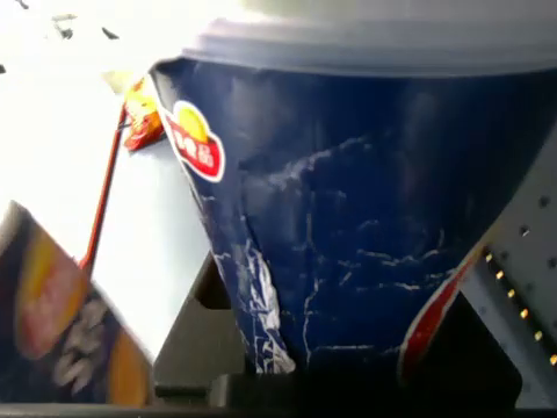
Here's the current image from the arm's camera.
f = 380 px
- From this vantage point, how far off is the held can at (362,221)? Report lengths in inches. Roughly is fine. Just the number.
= 2
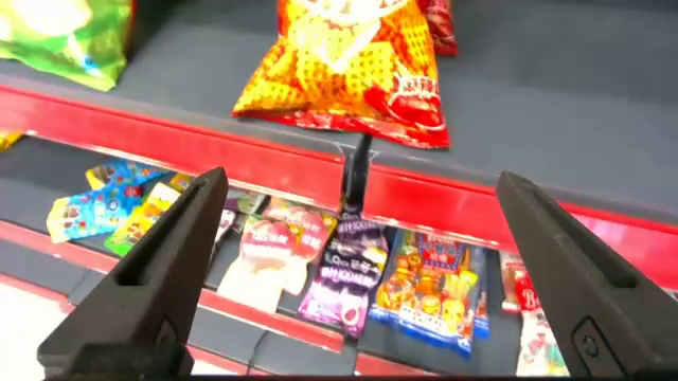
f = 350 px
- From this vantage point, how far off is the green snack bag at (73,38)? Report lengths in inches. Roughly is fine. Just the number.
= 11
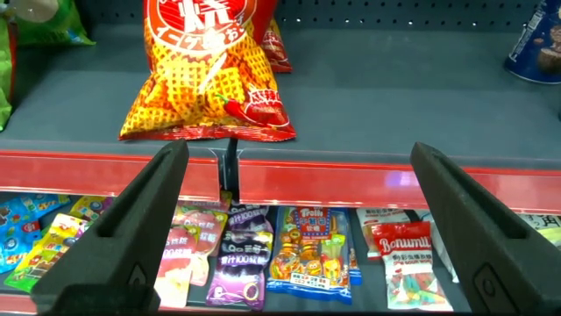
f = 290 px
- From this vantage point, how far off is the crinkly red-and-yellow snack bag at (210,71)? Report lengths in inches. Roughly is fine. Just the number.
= 9
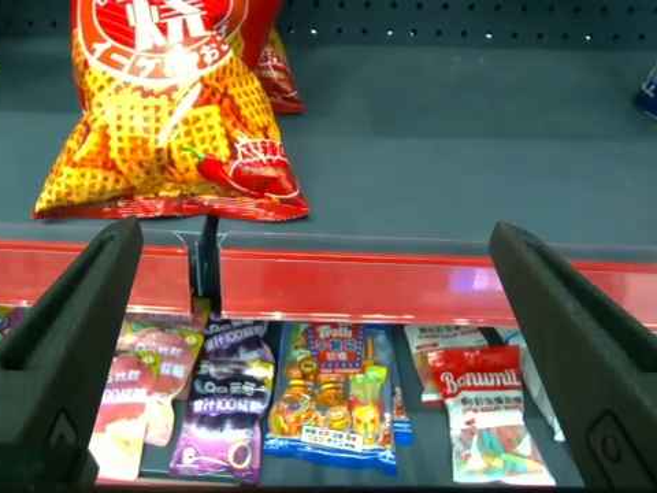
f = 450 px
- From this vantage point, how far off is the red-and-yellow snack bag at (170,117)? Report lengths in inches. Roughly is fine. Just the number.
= 9
